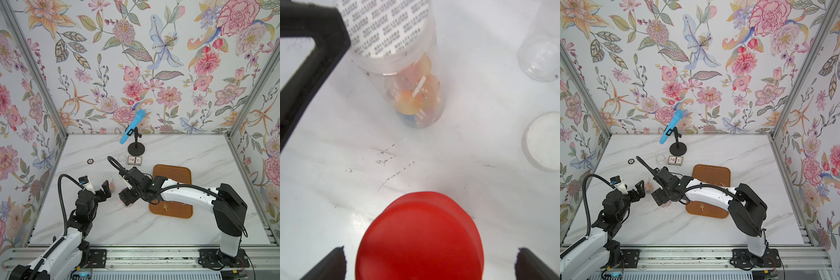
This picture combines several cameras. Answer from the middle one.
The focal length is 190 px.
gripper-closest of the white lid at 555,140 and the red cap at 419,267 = the red cap
